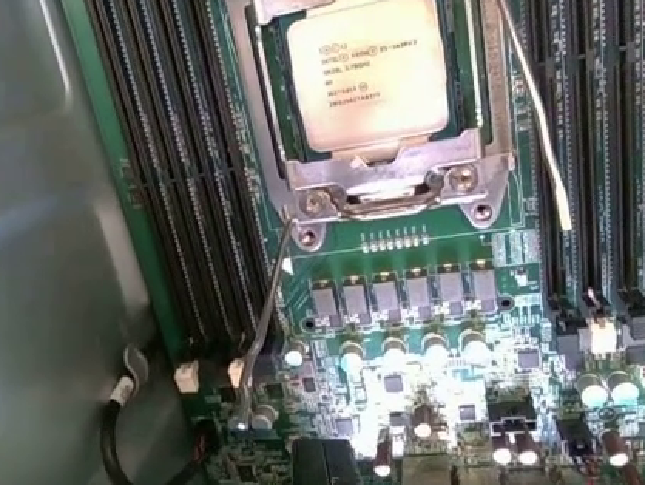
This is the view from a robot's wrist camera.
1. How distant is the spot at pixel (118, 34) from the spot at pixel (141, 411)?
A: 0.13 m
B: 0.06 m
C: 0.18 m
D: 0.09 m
A
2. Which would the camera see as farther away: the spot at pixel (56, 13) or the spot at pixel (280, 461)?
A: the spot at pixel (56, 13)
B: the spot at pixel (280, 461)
B
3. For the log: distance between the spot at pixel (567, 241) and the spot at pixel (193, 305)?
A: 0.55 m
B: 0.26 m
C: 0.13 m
C
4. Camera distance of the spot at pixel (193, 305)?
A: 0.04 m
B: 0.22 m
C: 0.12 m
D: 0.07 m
B
